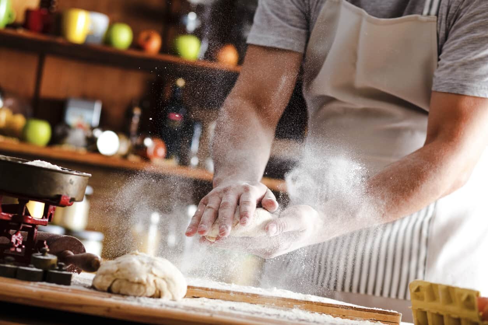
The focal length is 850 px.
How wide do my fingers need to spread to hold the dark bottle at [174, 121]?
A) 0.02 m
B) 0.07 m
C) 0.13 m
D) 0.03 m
B
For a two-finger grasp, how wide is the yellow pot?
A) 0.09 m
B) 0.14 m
A
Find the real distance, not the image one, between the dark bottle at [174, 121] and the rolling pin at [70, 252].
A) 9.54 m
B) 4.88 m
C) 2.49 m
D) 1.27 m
D
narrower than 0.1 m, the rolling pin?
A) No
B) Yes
B
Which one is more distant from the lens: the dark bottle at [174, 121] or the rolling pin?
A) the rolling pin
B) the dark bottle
B
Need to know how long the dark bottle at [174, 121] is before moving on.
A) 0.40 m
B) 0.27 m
B
